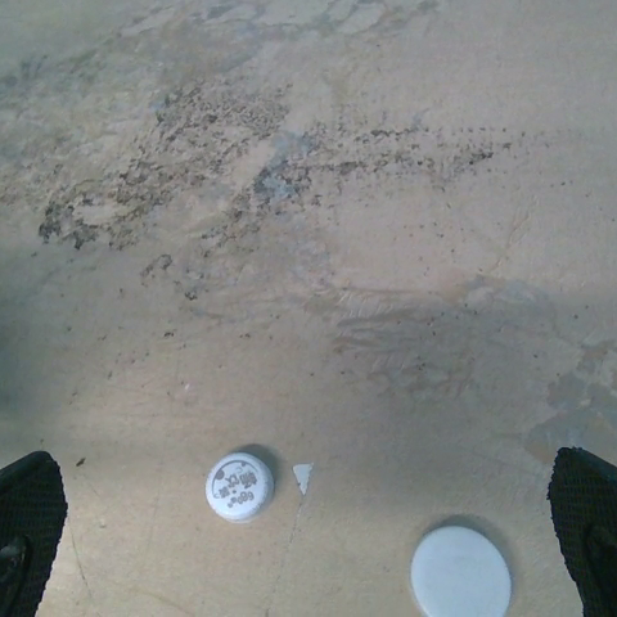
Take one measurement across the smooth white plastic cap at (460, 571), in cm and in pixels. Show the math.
Real span ≈ 4.0 cm
Endpoints: (411, 571), (508, 571)
Apparent span = 508 - 411 = 97 px
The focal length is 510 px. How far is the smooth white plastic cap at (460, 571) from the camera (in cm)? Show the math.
Distance from the camera = focal length * real span / apparent span = 510 * 4.0 / 97 = 21.0 cm
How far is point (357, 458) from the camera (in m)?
0.239
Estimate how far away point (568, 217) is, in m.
0.285
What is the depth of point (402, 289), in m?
0.277
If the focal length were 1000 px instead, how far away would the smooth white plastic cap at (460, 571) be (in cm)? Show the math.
Distance from the camera = focal length * real span / apparent span = 1000 * 4.0 / 97 = 41.2 cm
